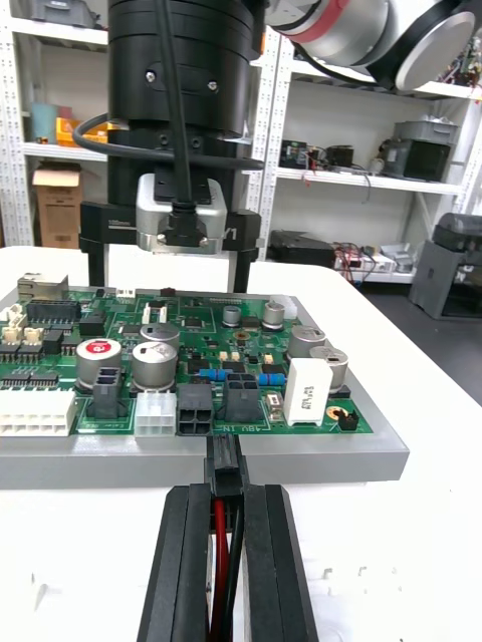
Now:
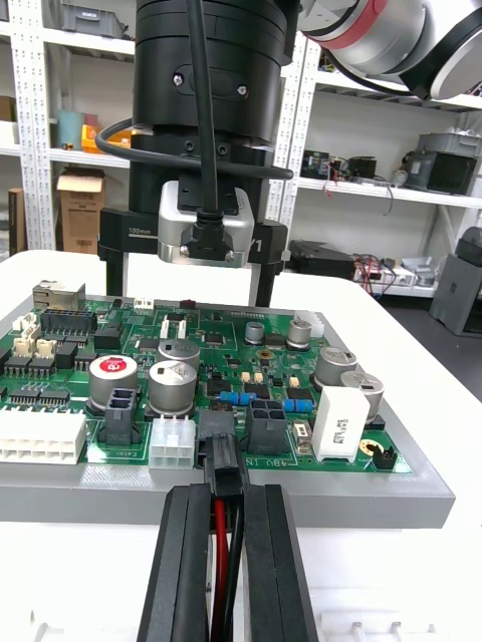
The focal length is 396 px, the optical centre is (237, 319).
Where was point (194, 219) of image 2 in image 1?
[169, 209]
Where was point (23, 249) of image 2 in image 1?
[0, 246]
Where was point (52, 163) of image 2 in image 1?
[27, 157]
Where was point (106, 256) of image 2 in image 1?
[88, 248]
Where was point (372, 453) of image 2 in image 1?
[337, 418]
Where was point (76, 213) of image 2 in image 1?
[54, 208]
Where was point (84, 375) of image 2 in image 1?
[72, 359]
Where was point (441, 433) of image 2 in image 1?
[414, 409]
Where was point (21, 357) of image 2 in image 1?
[10, 345]
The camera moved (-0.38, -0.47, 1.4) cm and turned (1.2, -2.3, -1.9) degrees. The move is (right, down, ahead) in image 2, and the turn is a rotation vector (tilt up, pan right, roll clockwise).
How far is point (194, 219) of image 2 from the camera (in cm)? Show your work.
In image 1: (169, 209)
Lens distortion: small
Corrected for the turn = (169, 209) rotated by (-1.2, 2.3, 1.9) degrees = (189, 217)
Disparity in x = 189 - 194 = -5 px, too small to triangulate
Depth by eye: about 17.9 cm
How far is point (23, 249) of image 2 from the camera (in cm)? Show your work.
In image 1: (0, 246)
Lens distortion: small
Corrected for the turn = (0, 246) rotated by (-1.2, 2.3, 1.9) degrees = (24, 249)
Disparity in x = 24 - 23 = 1 px, too small to triangulate
Depth by eye: about 223.5 cm
